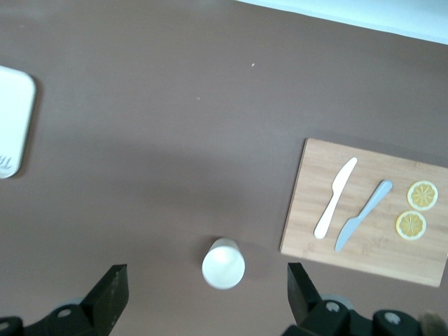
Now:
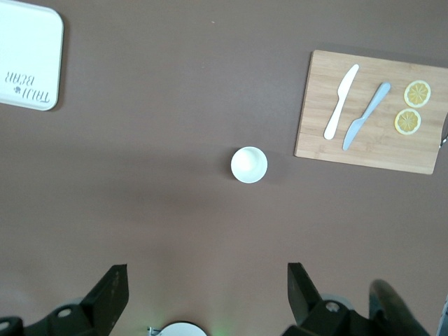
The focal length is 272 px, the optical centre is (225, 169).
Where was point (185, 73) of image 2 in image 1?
[163, 151]
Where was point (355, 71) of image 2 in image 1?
[353, 165]
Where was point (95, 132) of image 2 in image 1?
[57, 205]
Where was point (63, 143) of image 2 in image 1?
[19, 213]
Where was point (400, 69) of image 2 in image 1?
[403, 167]
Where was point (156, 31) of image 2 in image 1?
[135, 103]
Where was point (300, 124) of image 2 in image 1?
[288, 217]
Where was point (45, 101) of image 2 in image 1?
[5, 166]
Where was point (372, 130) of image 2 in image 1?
[370, 231]
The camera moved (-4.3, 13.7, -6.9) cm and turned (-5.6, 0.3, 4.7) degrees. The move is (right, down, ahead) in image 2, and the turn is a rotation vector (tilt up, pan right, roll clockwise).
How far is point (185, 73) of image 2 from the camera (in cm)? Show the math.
Same point in image 1: (163, 151)
Lens distortion: small
Corrected for the turn = (163, 151) rotated by (5.6, -0.3, -4.7) degrees = (158, 129)
Parallax in y = 129 − 73 = 56 px
Pixels from centre = 129 − 169 = -40 px
Depth = (focal length × move down − pixels from centre × move ahead) / parallax = (272 × 13.7 − (-40) × (-6.9)) / 56 = (3726.4 − 276) / 56 = 3450.4 / 56 = 61.6 cm
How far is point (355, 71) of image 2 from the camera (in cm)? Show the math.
Same point in image 1: (353, 165)
Lens distortion: small
Corrected for the turn = (353, 165) rotated by (5.6, -0.3, -4.7) degrees = (350, 128)
Parallax in y = 128 − 71 = 57 px
Pixels from centre = 128 − 169 = -41 px
Depth = (focal length × move down − pixels from centre × move ahead) / parallax = (272 × 13.7 − (-41) × (-6.9)) / 57 = (3726.4 − 282.9) / 57 = 3443.5 / 57 = 60.4 cm
